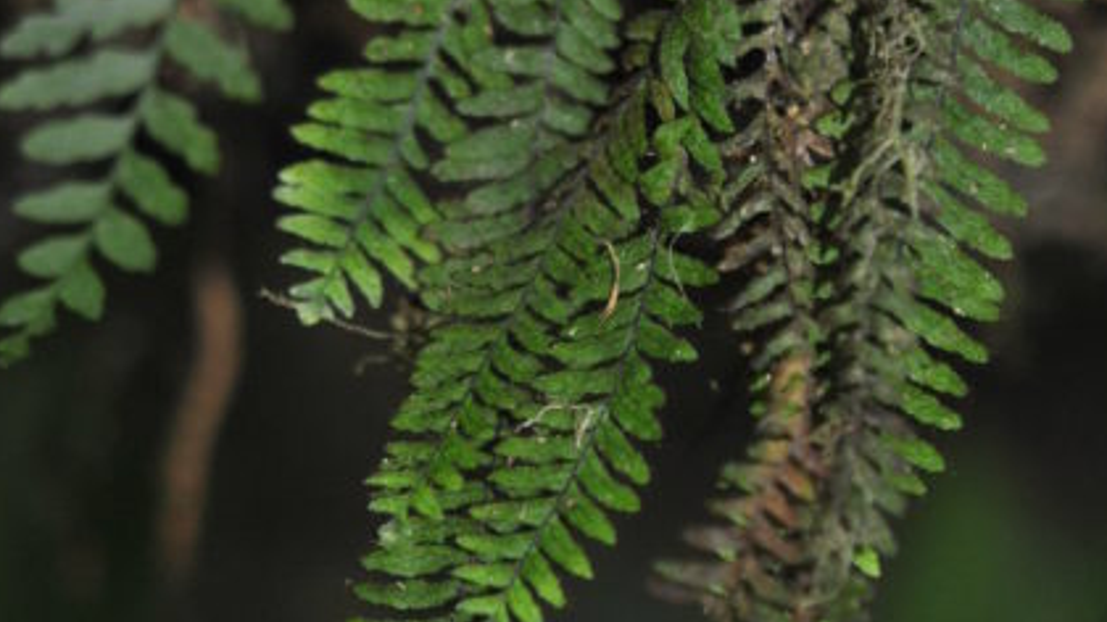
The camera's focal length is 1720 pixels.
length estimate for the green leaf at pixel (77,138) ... 0.014 m
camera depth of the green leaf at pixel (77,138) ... 0.203 m
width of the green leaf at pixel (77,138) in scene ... 0.005 m
